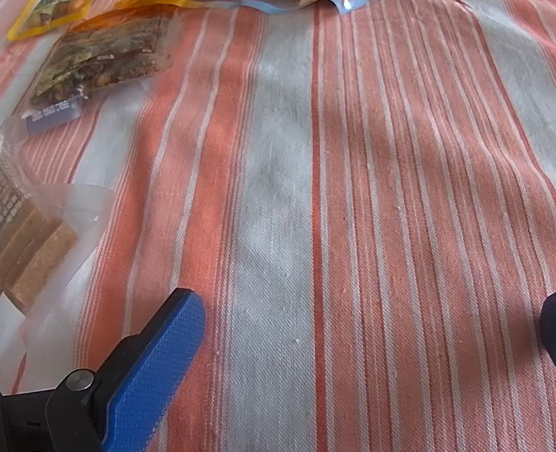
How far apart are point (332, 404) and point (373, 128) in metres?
0.09

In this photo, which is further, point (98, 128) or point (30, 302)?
point (98, 128)

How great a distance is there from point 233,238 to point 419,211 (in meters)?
0.06

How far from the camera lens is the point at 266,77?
16.5cm

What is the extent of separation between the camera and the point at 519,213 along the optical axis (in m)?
0.11

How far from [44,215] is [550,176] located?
17.9 centimetres

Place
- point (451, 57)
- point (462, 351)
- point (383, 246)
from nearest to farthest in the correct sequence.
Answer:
point (462, 351) < point (383, 246) < point (451, 57)

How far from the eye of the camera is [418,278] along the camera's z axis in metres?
0.11

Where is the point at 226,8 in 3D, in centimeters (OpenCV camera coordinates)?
(-3.3, -11.8, 20.2)

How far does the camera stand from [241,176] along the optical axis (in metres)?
0.14

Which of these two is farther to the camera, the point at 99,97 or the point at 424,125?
the point at 99,97

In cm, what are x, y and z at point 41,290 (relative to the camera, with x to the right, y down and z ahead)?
(-8.4, 2.4, 12.4)

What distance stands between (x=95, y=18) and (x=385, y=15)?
0.612 ft

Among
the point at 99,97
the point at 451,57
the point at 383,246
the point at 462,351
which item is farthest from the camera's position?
the point at 99,97

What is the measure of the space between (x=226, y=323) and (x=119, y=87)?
0.13m

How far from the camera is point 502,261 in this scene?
0.349ft

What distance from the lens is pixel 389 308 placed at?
0.354 feet

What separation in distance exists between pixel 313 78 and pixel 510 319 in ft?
0.39

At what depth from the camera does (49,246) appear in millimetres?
127

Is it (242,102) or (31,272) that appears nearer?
(31,272)

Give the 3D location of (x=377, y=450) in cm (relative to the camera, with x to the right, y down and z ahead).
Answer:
(2.2, 5.8, 9.0)

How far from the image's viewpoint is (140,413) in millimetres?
79

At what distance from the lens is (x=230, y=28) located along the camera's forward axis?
7.58 inches
